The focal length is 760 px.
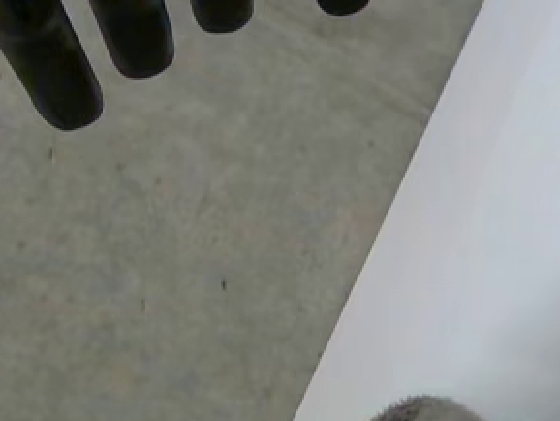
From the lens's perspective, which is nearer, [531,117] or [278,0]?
[531,117]

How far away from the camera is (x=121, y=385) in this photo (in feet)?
1.999

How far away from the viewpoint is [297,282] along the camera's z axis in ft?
2.089

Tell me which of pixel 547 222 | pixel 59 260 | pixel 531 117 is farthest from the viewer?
pixel 59 260

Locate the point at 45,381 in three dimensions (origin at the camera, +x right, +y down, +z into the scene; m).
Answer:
(-0.181, 0.133, 0.600)

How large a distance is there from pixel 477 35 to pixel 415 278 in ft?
0.801

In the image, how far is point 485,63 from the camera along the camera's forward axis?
58.0 centimetres

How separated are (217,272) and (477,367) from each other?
308 millimetres

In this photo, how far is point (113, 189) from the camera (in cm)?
61.4

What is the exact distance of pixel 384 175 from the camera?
653 millimetres

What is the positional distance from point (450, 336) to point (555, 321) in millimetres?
97

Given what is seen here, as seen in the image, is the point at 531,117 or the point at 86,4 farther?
the point at 86,4

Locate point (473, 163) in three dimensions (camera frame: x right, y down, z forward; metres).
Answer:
(0.128, -0.030, 0.497)

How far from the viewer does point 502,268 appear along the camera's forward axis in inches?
14.96

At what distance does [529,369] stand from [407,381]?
12.7cm

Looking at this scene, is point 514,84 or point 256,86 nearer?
point 514,84

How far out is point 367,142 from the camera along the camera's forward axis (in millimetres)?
651

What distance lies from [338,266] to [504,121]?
0.712 ft

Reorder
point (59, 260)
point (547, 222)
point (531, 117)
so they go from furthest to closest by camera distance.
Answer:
point (59, 260)
point (531, 117)
point (547, 222)

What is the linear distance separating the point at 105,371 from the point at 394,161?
29.4cm

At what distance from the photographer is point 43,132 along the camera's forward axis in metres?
0.606

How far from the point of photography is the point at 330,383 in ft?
1.898

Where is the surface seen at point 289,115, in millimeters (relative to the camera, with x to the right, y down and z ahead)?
(10, -77, 641)
